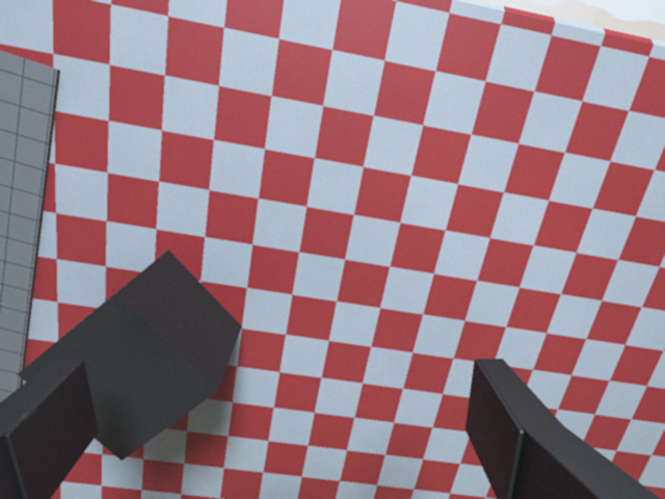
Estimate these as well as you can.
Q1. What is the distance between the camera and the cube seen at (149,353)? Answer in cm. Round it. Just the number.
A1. 12

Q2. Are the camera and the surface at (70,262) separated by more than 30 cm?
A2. no

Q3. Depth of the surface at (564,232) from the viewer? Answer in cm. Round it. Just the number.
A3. 15

